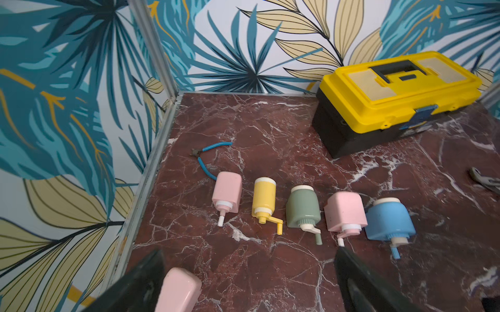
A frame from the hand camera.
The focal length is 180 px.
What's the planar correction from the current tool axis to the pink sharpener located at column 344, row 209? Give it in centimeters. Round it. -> 19 centimeters right, 16 centimeters down
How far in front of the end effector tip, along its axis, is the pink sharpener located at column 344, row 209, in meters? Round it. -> 0.21 meters
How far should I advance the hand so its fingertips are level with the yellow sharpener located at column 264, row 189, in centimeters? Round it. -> 23 centimeters
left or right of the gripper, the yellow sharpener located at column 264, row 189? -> right
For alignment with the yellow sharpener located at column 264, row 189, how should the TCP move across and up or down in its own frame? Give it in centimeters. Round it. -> 3 centimeters right, 14 centimeters down
